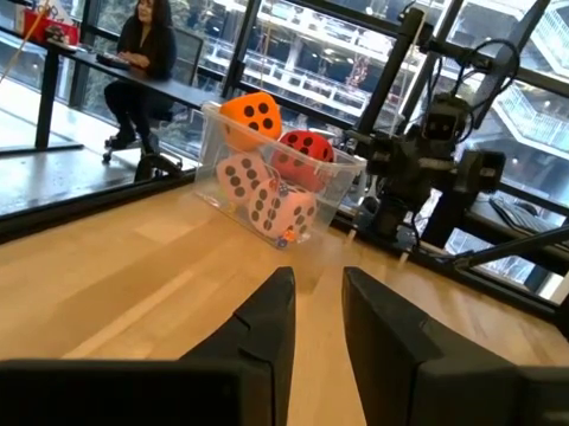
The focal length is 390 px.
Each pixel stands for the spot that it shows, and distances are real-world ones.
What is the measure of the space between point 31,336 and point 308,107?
3.23 metres

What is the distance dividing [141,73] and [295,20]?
1.34 meters

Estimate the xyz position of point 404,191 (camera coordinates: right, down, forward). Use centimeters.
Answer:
(20.1, -3.6, 64.7)

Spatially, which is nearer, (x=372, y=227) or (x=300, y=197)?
(x=300, y=197)

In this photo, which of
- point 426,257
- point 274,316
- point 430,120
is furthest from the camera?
point 426,257

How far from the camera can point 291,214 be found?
0.59 metres

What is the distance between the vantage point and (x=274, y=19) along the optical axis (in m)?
3.23

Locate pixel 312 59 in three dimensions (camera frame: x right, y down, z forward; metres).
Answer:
(0.232, -1.283, 3.230)

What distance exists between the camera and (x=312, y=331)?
1.338 ft

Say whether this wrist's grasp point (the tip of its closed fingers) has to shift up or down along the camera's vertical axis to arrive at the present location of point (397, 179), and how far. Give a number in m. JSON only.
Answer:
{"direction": "up", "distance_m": 0.072}

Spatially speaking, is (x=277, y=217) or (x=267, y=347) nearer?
(x=267, y=347)

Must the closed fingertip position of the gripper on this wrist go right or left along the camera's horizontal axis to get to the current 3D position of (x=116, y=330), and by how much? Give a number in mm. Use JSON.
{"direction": "left", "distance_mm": 151}

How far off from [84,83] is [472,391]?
4.33 meters

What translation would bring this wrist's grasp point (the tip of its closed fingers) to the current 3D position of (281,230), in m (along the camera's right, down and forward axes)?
(-0.013, 0.007, 0.492)

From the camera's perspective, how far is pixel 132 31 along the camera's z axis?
305.0cm

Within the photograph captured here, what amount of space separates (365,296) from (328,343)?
335 mm

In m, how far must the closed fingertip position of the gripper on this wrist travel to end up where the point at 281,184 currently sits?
0.48

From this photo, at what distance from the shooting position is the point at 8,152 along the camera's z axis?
2435 mm

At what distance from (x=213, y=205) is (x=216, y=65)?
3160 mm

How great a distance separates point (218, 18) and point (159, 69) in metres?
0.78

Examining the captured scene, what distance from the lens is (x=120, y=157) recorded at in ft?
9.96

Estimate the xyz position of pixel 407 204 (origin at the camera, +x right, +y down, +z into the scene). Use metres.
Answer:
(0.223, -0.016, 0.702)

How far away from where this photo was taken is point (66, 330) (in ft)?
1.00

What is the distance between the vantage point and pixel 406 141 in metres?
0.56

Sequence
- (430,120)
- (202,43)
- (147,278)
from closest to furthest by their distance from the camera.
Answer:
(147,278) < (430,120) < (202,43)

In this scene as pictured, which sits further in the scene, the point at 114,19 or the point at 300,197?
the point at 114,19

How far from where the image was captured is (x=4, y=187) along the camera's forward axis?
2066mm
